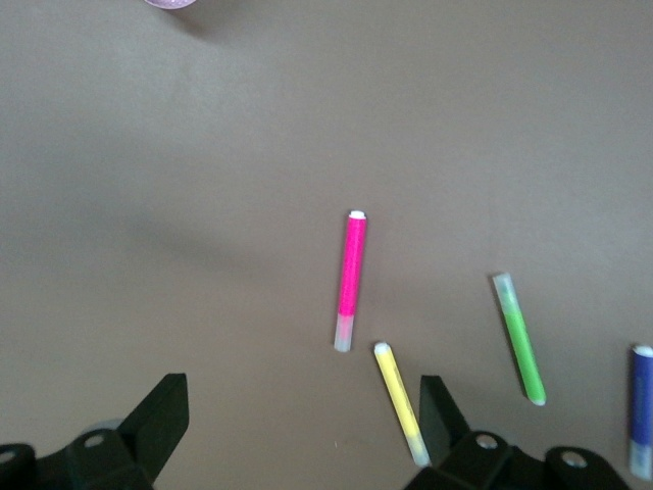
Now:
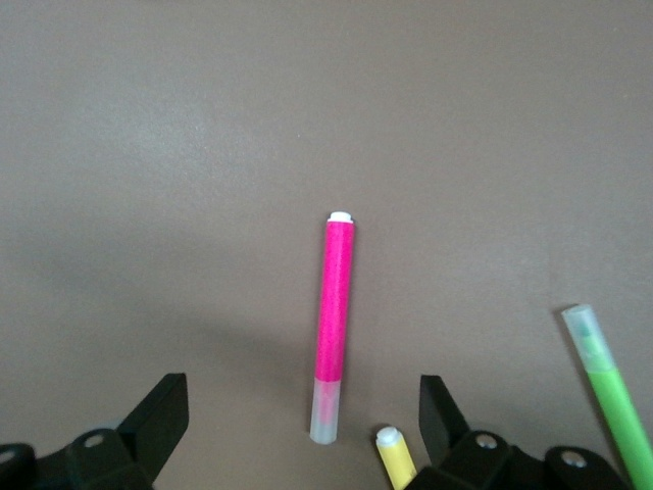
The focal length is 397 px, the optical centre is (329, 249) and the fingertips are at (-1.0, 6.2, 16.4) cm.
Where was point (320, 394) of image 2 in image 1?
[340, 323]
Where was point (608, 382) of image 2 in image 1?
[515, 320]
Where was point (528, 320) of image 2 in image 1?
[471, 280]
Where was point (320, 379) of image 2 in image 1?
[341, 314]
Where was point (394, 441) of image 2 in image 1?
[385, 351]
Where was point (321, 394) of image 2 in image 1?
[342, 323]
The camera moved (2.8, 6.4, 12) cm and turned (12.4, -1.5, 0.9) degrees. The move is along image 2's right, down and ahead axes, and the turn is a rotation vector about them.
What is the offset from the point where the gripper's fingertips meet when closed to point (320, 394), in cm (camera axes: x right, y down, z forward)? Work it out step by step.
Same point in image 1: (340, 323)
Lens distortion: small
With the camera's turn undone = (340, 323) rotated by (-12.4, 1.5, -0.9) degrees = (354, 417)
Disparity in x = 354 - 320 = 34 px
Pixels from centre = 354 - 329 = 25 px
Depth = (focal length × move right - pixels from centre × move ahead) / disparity = (397 × 2.8 - 25 × 12) / 34 = (1111.6 - 300) / 34 = 811.6 / 34 = 23.9 cm
Right of the camera = (x - centre x) × depth / focal length = (320 - 329) × 23.9 / 397 = -0.5 cm
Down from the camera = (y - centre y) × depth / focal length = (394 - 249) × 23.9 / 397 = 8.7 cm
From the fingertips = (right, down, depth) - fingertips = (-0.5, 8.7, 23.9) - (-1.0, 6.2, 16.4) = (0.5, 2.5, 7.5) cm
Would closing now pinch that exact spot? no
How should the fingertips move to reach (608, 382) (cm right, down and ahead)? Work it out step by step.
Same point in image 1: (515, 320)
Lens distortion: small
With the camera's turn undone = (515, 320) rotated by (-12.4, 1.5, -0.9) degrees = (542, 412)
Disparity in x = 542 - 608 = -66 px
Pixels from centre = 542 - 329 = 213 px
Depth = (focal length × move right - pixels from centre × move ahead) / disparity = (397 × 2.8 - 213 × 12) / (-66) = (1111.6 - 2556) / (-66) = -1444.4 / (-66) = 21.9 cm
Right of the camera ≈ 15.6 cm
Down from the camera ≈ 7.5 cm
From the fingertips = (right, down, depth) - fingertips = (15.6, 7.5, 21.9) - (-1.0, 6.2, 16.4) = (16.6, 1.3, 5.5) cm
Would closing now pinch that exact spot? no
